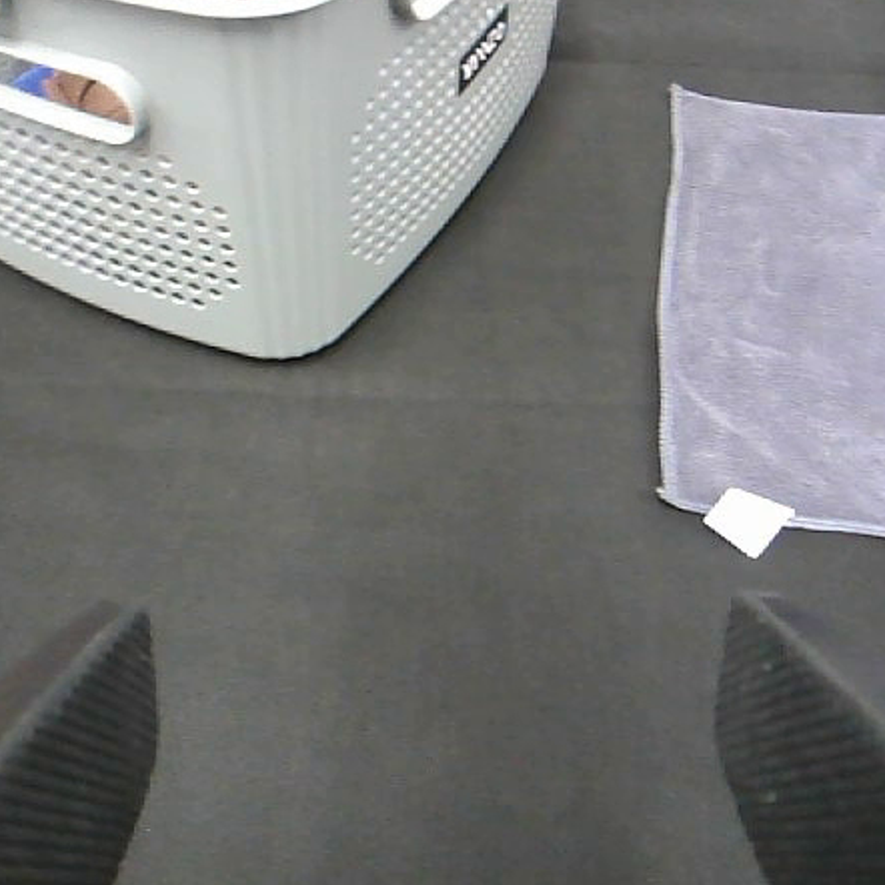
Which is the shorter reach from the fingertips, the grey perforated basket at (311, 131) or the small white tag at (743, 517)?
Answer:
the grey perforated basket
